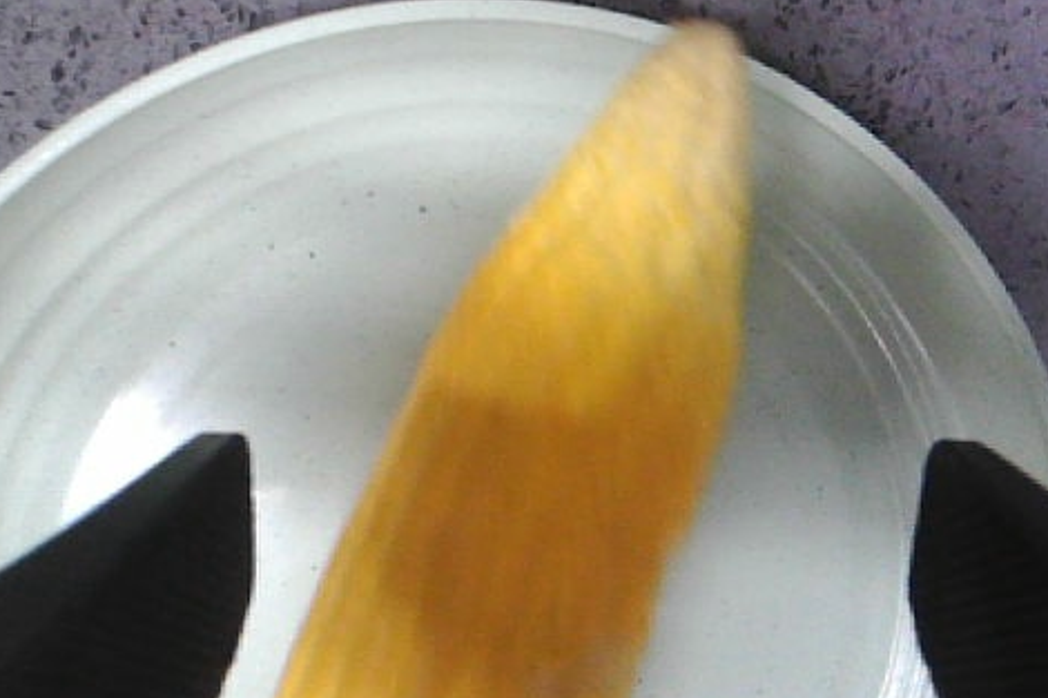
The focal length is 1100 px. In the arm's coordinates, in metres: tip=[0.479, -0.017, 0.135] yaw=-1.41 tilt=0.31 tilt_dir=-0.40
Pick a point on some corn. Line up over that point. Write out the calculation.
Corn: at (464, 661)
Going straight down, the gripper lands at: (571, 453)
Gap right in the image ~ -0.013 m
Gap up in the image ~ -0.025 m
Image right, in the arm's axes = (cos(yaw), sin(yaw)) = (cos(-1.41), sin(-1.41)) = (0.160, -0.987)
Image up, in the arm's axes = (-sin(yaw), cos(yaw)) = (0.987, 0.160)
Move = gap right * image right + gap up * image up = -0.013 * (0.160, -0.987) + (-0.025) * (0.987, 0.160) = (-0.027, 0.009) m
Target = tip + move = (0.479, -0.017) + (-0.027, 0.009) = (0.452, -0.008) m
Length of the move = sqrt((-0.027)**2 + 0.009**2) = 0.028 m
Lined up before the move (within 0.02 m)? 0.028 >= 0.02, so no
